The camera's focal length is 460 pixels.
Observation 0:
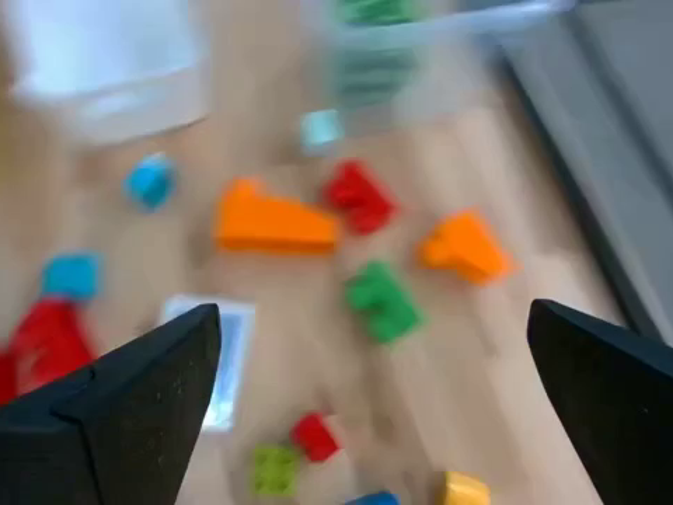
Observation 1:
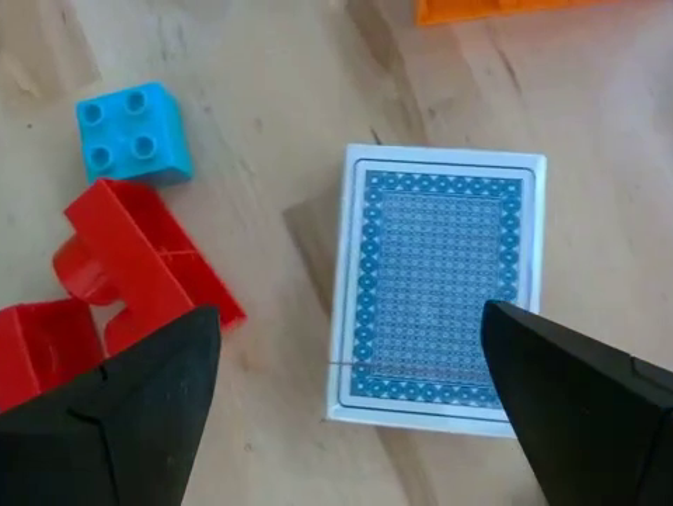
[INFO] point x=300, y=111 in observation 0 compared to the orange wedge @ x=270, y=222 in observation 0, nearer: The orange wedge @ x=270, y=222 in observation 0
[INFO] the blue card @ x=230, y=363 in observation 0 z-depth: 0.339m
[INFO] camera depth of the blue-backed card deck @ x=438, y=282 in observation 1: 0.149m
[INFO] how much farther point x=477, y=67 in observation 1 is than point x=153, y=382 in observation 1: 0.101m
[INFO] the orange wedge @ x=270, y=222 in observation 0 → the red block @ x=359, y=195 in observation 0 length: 0.079m
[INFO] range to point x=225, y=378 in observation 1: 0.168m
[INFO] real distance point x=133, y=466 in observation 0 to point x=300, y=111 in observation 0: 0.410m
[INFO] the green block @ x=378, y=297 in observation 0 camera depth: 0.363m
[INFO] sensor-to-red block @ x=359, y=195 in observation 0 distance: 0.390m
